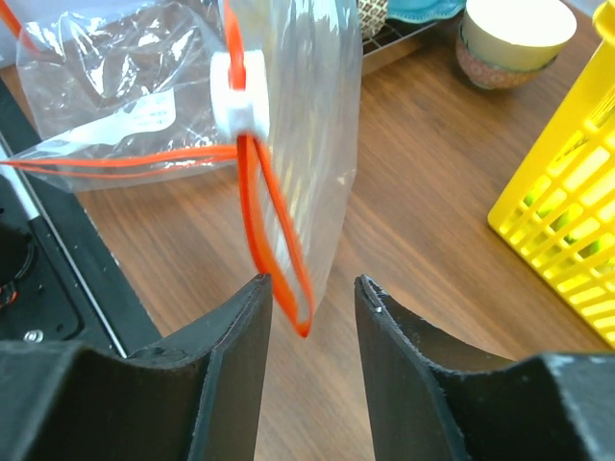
Input: what depth is pixel (115,205) at
Reply in plain English.
Output: Estimated at 38.1cm.
Input: Taking depth into account, what's the distance between pixel (179,312) and pixel (174,238)? Reply in plain English.
Output: Just about 7.4cm.
Input: Between pixel (174,238) and pixel (159,349), which is further from where the shot was taken? Reply in plain English.
Output: Pixel (174,238) lies farther out.
Input: Depth reading at pixel (441,260)? Reply in plain English.
Output: The depth is 36.8cm.
Input: How far does the camera sit from pixel (179,133)? Reply in plain English.
Output: Around 37.2cm.
Input: Depth reading at pixel (472,278)? Reply in plain English.
Output: I'd estimate 36.2cm.
